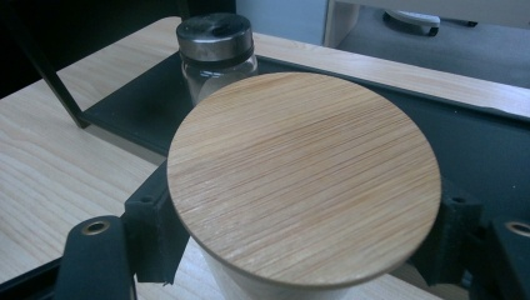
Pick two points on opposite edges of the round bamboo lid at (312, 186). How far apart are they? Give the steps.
Physical span ≈ 6.7 cm
Endpoints: (169, 186), (440, 186)
Span in pixels = 440 − 169 = 271 px
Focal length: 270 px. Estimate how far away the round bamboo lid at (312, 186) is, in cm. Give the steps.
Distance = focal length × physical span / span in pixels = 270 × 6.7 / 271 = 6.7 cm
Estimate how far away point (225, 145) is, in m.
0.075
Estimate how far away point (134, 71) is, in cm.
37.6
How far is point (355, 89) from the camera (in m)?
0.090
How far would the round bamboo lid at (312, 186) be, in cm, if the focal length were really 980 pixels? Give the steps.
Distance = focal length × physical span / span in pixels = 980 × 6.7 / 271 = 24.2 cm
